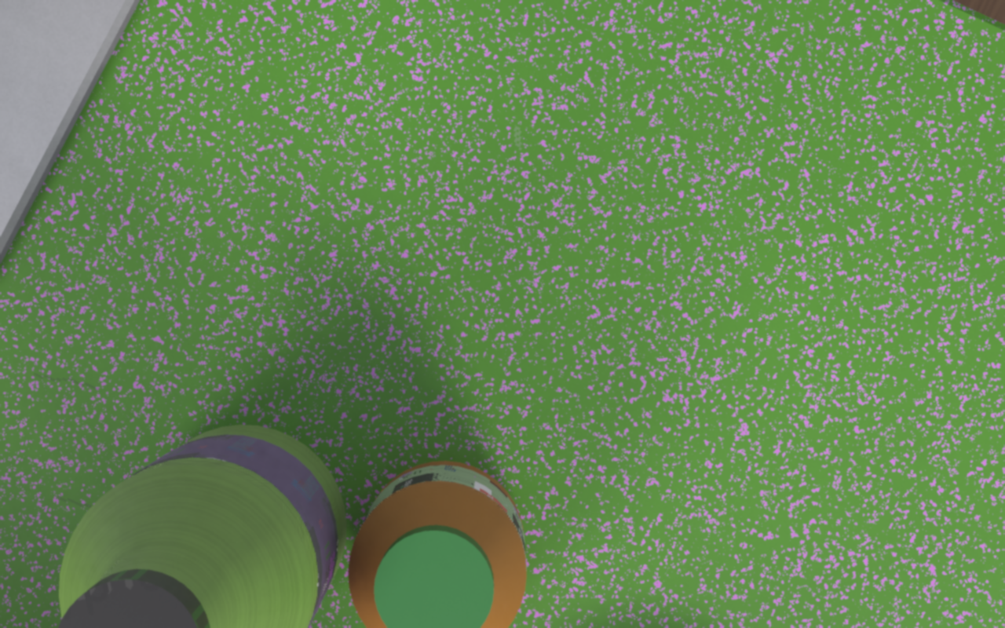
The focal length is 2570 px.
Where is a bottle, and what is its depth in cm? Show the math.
Position in the image: (440, 552)
Edges: (353, 544), (524, 544)
Size in the image = 524 - 353 = 171 px
Real size ≈ 4.5 cm
Distance from the camera = focal length · real size / size in the image = 2570 · 4.5 / 171 = 67.6 cm
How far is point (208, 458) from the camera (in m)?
0.632
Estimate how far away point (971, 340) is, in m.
0.746
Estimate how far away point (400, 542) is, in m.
0.641
